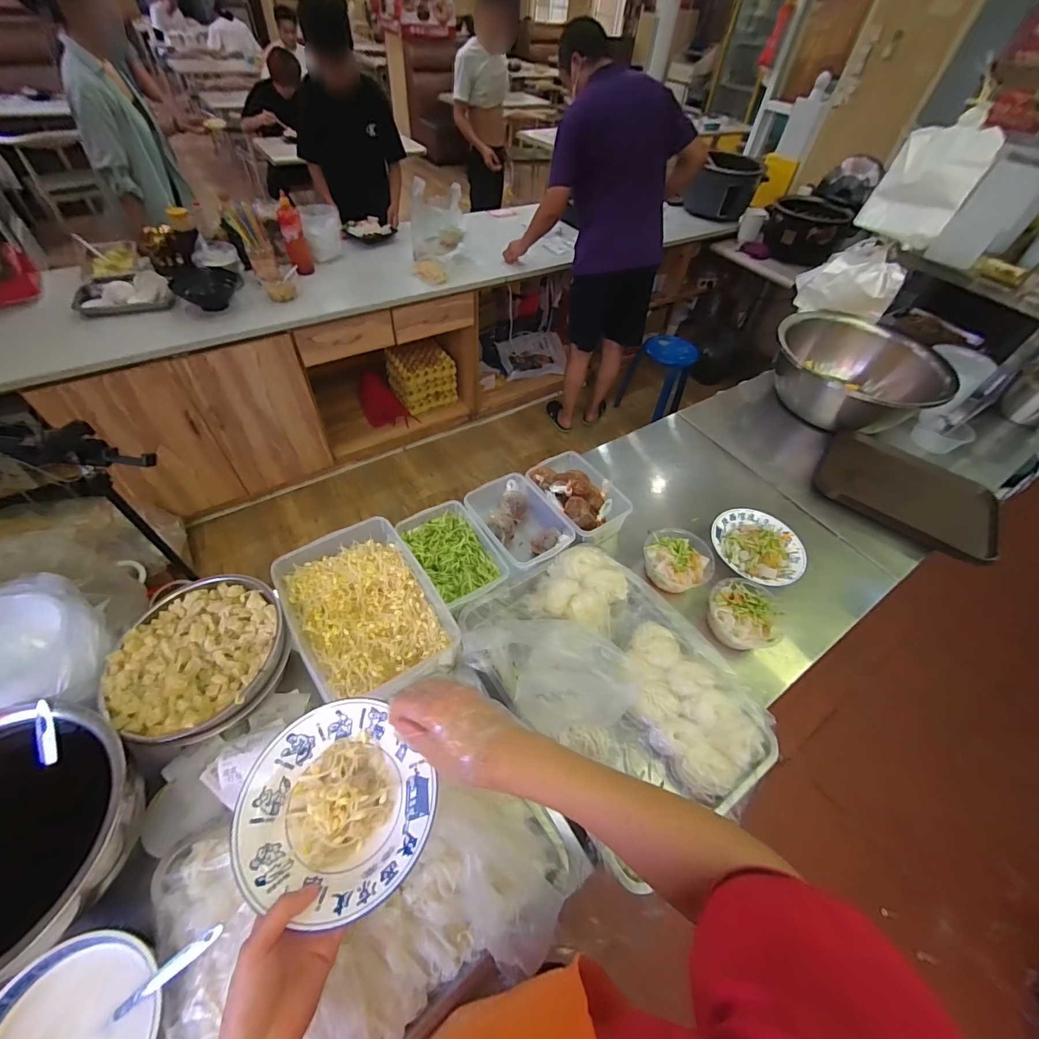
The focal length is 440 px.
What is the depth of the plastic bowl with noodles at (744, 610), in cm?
86.9
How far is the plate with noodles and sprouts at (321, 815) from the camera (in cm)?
47.2
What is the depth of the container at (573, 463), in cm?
100.7
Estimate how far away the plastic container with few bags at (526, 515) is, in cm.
96.1
